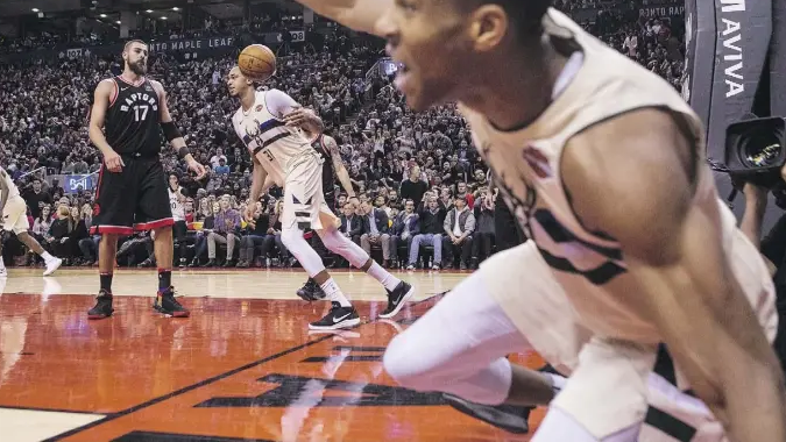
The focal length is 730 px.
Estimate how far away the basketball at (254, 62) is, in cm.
498.0
